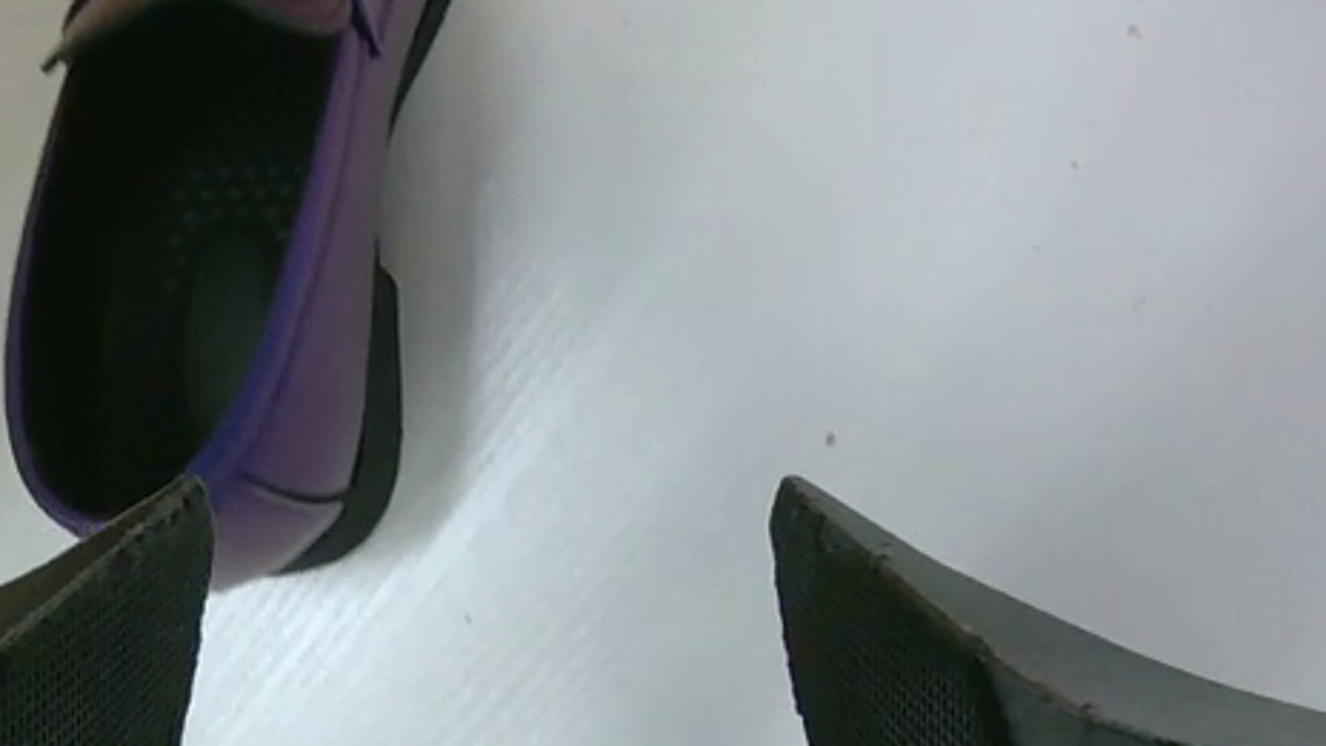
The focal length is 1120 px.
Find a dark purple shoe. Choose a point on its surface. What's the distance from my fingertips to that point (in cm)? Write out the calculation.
Where the fingertips would meet: pixel (485, 508), depth ≈ 14.9 cm
Dark purple shoe: pixel (204, 298), depth ≈ 29.9 cm
Ahead = object depth - fingertip depth = 29.9 - 14.9 = 15.0 cm
Right of the fingertips ≈ -7.7 cm
Down from the fingertips ≈ -3.5 cm
Distance = √(ahead² + right² + down²) = √(15.0² + (-7.7)² + (-3.5)²) = 17.2 cm
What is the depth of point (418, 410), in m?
0.318
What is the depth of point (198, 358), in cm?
29.6
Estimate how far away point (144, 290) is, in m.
0.296
